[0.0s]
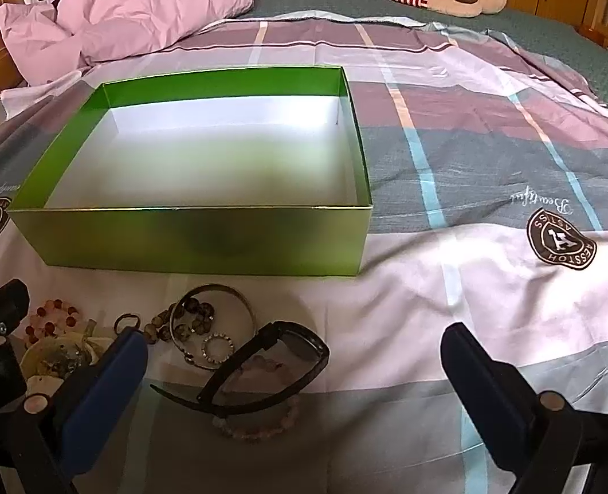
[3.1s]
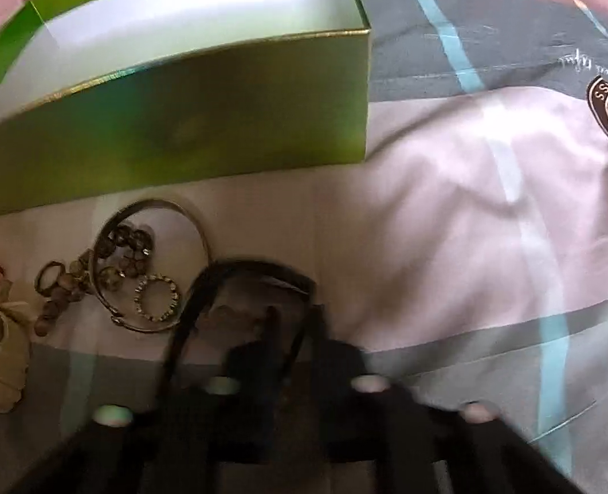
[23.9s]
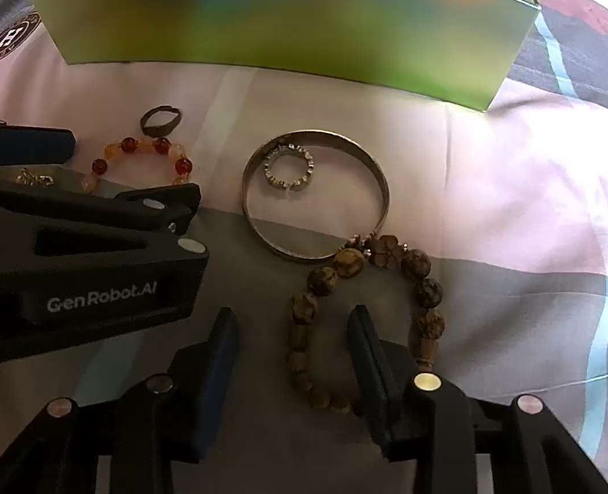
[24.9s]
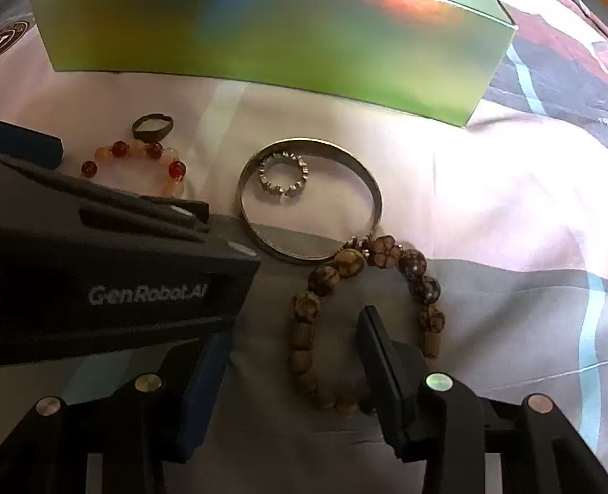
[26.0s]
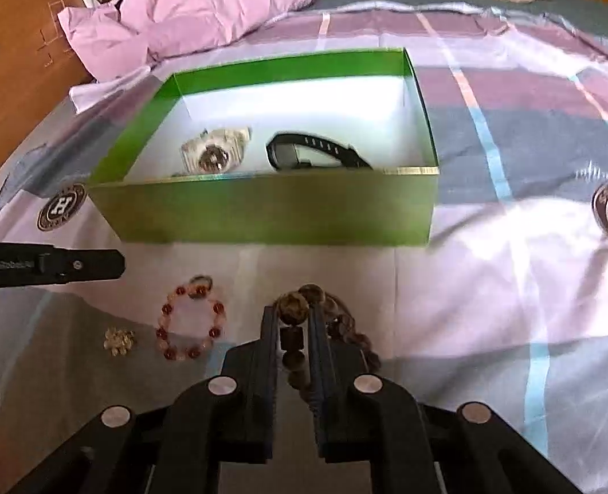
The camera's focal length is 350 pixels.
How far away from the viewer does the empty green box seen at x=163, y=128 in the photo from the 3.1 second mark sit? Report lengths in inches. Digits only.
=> 5.1
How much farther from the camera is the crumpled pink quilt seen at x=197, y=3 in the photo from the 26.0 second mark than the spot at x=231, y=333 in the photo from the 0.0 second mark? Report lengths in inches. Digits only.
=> 12.7
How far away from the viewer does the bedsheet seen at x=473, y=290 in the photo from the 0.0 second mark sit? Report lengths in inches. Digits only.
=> 9.8
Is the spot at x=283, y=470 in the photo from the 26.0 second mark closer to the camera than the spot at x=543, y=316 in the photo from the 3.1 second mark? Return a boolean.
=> false
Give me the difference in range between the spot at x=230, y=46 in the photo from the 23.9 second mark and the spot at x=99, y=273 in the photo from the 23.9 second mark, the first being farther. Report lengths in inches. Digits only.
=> 3.8
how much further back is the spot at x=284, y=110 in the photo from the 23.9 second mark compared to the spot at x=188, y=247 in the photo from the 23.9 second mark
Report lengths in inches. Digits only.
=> 3.0
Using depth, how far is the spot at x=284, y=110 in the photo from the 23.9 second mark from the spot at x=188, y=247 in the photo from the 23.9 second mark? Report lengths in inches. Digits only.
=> 4.1
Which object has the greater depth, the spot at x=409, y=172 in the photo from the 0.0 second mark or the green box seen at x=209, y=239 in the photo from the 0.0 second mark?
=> spot at x=409, y=172 in the photo from the 0.0 second mark
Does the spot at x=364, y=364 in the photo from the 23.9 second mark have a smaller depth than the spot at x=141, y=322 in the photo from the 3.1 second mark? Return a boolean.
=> true
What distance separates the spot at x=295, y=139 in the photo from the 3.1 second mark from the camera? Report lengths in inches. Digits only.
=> 5.7
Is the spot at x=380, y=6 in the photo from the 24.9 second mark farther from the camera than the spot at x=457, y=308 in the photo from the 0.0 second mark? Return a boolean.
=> false
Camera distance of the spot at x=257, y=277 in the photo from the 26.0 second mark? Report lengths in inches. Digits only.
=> 10.2
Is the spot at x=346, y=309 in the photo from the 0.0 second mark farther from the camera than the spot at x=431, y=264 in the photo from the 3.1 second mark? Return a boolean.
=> true
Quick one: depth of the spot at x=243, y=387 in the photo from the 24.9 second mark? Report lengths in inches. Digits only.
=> 4.3
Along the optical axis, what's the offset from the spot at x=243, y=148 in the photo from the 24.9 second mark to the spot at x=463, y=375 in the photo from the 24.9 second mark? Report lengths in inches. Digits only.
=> -1.5
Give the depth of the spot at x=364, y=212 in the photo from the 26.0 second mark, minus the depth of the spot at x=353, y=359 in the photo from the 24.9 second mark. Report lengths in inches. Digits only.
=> 4.5
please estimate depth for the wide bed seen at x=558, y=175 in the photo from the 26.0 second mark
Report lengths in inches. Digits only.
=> 10.6
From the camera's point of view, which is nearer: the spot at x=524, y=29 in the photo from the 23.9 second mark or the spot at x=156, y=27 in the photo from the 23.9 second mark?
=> spot at x=524, y=29 in the photo from the 23.9 second mark
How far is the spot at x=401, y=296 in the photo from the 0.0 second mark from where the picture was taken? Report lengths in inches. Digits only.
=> 9.7
